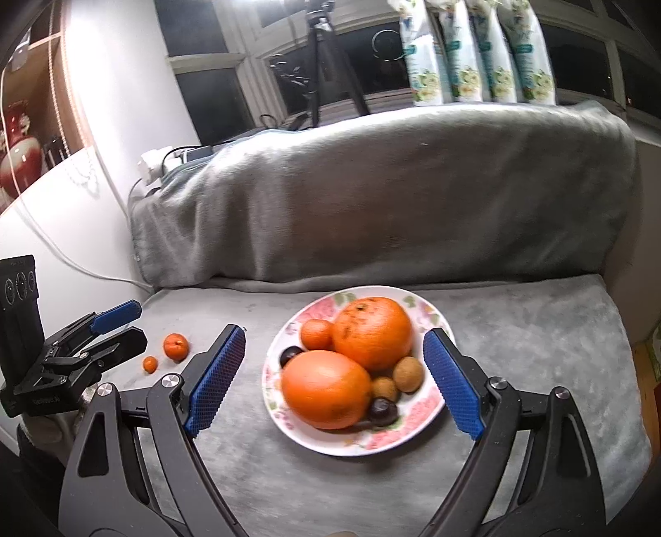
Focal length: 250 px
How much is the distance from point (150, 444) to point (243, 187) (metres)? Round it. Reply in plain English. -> A straight line from point (150, 444) to point (243, 187) would be 0.36 metres long.
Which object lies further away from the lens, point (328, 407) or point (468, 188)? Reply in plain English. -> Between point (328, 407) and point (468, 188), the more distant from the lens is point (468, 188).
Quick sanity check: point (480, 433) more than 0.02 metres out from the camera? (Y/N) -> Y
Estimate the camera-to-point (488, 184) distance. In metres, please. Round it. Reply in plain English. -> The range from the camera to point (488, 184) is 0.20 metres.
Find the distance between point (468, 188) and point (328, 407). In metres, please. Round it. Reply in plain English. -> A string stretched from point (468, 188) to point (328, 407) would measure 0.22 metres.
